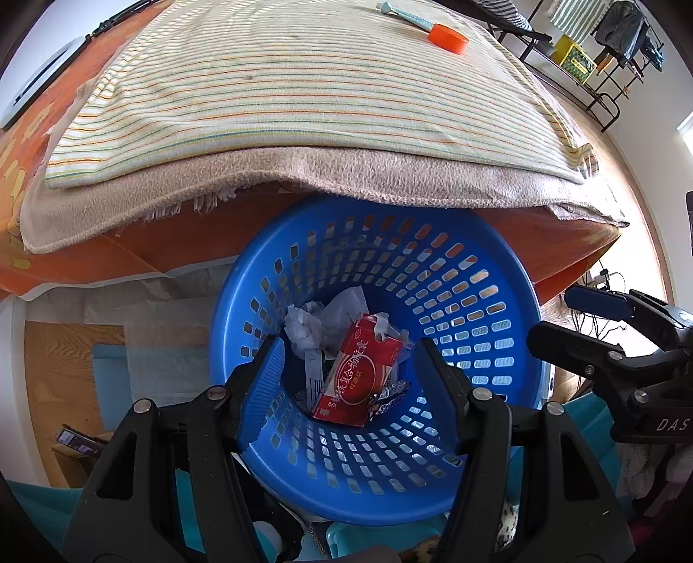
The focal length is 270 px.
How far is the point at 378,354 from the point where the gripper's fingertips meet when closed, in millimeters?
200

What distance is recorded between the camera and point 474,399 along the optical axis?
7.0 cm

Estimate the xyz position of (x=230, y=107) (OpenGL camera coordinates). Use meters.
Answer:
(-0.065, 0.092, -0.117)

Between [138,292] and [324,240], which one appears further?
[138,292]

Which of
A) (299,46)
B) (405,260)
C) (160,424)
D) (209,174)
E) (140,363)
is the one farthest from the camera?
(140,363)

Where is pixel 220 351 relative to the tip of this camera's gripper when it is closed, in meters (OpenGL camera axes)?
(-0.071, -0.009, -0.002)

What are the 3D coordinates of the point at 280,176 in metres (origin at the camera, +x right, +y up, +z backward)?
(-0.027, 0.038, -0.099)

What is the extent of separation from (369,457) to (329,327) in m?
0.172

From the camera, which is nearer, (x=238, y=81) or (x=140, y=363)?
(x=238, y=81)

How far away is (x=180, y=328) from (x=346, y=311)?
0.826ft

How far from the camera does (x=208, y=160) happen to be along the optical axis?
10.2 centimetres

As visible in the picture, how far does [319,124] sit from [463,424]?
14.4 centimetres

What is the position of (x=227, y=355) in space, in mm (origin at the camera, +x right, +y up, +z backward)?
(-68, -47, -136)

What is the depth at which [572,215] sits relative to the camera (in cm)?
17.1

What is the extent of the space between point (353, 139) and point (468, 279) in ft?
0.600

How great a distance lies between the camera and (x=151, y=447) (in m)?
0.045

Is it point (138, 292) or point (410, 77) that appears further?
point (138, 292)

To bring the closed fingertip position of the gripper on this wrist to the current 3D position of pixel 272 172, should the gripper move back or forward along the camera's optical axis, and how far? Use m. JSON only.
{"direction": "back", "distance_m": 0.032}

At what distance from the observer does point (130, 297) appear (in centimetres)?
32.8

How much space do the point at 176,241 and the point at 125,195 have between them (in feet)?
0.312

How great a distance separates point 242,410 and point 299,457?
0.436ft

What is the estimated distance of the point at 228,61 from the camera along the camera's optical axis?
0.130m

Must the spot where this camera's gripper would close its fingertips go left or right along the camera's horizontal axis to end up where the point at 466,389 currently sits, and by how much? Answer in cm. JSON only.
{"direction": "right", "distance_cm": 4.0}

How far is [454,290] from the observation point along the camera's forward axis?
0.266 meters

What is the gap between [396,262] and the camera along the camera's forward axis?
0.293 m

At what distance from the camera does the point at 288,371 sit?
0.327 m

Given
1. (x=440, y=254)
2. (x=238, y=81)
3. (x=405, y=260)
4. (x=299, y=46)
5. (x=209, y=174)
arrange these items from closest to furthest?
(x=209, y=174) < (x=238, y=81) < (x=299, y=46) < (x=440, y=254) < (x=405, y=260)
